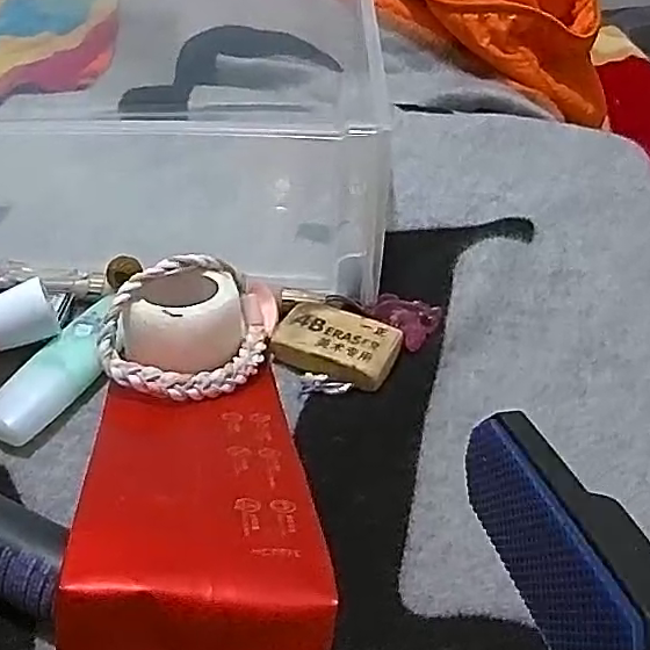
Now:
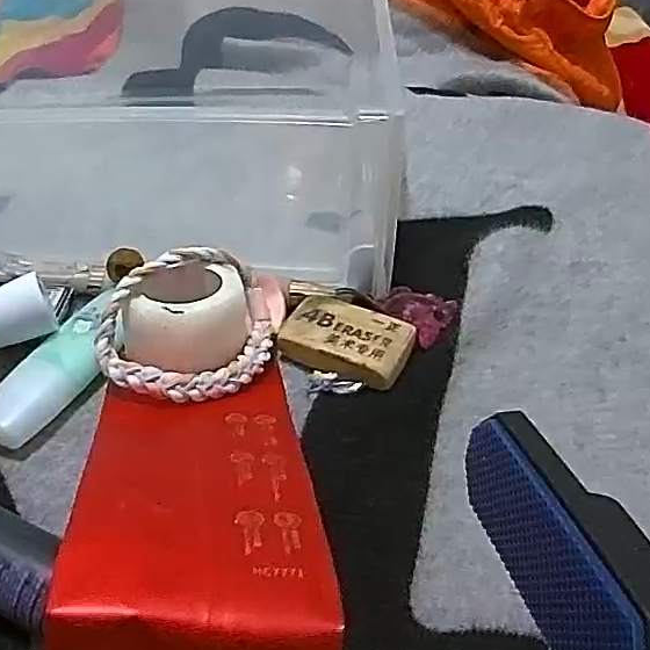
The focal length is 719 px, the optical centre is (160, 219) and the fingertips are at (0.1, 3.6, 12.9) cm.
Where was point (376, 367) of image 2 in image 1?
[365, 369]
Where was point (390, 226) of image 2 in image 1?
[378, 237]
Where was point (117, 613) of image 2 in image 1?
[127, 589]
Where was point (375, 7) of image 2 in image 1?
[364, 26]
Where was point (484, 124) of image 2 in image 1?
[469, 140]
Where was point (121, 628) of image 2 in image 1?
[130, 603]
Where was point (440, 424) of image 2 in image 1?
[426, 424]
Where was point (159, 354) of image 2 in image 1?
[159, 355]
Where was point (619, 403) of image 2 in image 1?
[599, 406]
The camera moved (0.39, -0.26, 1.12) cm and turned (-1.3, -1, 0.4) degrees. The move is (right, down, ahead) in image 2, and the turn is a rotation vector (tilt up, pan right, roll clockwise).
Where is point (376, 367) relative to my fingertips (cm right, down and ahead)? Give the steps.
In image 1: (365, 369)
Lens distortion: small
With the camera's turn undone = (365, 369) rotated by (1.3, 1, -0.4) degrees = (379, 351)
Shift in y = 351 - 367 = -16 px
Pixels from centre = 351 - 219 = 132 px
Depth = (focal length * move down - pixels from centre * move ahead) / shift = (719 * (-0.26) - 132 * 1.12) / (-16) = (-186.94 - 147.84) / (-16) = -334.78 / (-16) = 20.9 cm
Right of the camera ≈ 6.6 cm
Down from the camera ≈ 4.5 cm
Offset = (right, down, depth) - fingertips = (6.6, 4.5, 20.9) - (0.1, 3.6, 12.9) = (6.5, 0.9, 8.0) cm
Between the fingers? no
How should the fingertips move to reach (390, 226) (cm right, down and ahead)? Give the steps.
In image 1: (378, 237)
Lens distortion: small
With the camera's turn undone = (378, 237) rotated by (1.3, 1, -0.4) degrees = (392, 219)
Shift in y = 219 - 226 = -7 px, too small to triangulate
Estimated depth ≈ 23.3 cm
Right of the camera ≈ 7.7 cm
Down from the camera ≈ 0.3 cm
Offset = (right, down, depth) - fingertips = (7.7, 0.3, 23.3) - (0.1, 3.6, 12.9) = (7.6, -3.3, 10.4) cm
Between the fingers? no
